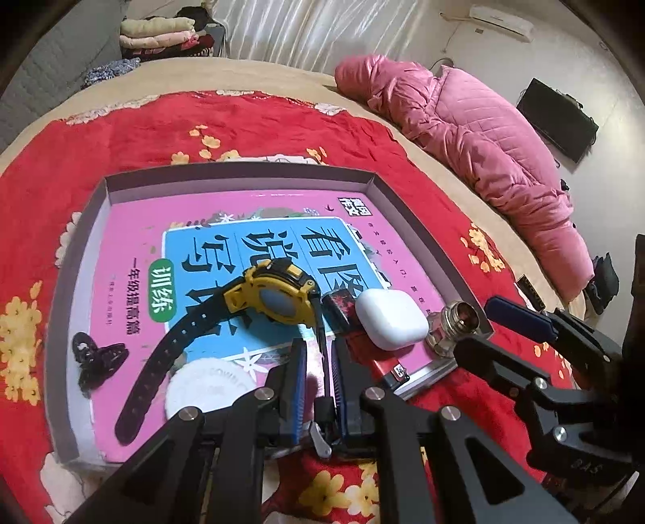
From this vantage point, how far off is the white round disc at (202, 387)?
about 10.0 cm
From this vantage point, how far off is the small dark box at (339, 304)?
about 16.5 cm
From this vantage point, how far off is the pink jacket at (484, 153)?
about 52.6 cm
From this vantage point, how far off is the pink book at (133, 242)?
about 15.2 cm
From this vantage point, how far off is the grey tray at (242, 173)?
about 21.7 cm
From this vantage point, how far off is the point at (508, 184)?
about 51.1 cm
